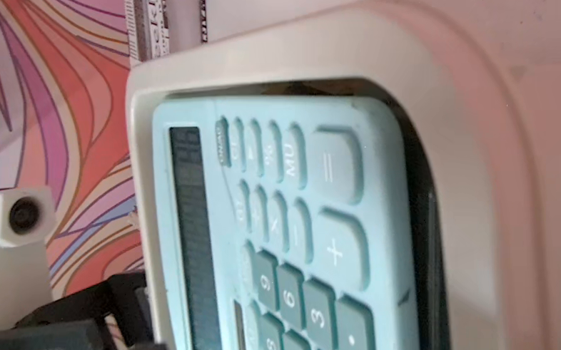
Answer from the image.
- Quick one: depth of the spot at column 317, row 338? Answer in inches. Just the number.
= 5.4
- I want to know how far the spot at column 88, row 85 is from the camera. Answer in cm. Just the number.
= 76.8
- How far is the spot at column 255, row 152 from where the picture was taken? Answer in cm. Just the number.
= 16.0
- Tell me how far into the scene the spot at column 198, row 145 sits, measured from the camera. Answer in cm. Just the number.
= 20.5
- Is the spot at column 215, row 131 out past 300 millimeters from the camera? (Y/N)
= N
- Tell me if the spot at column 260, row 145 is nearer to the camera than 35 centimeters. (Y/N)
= Y
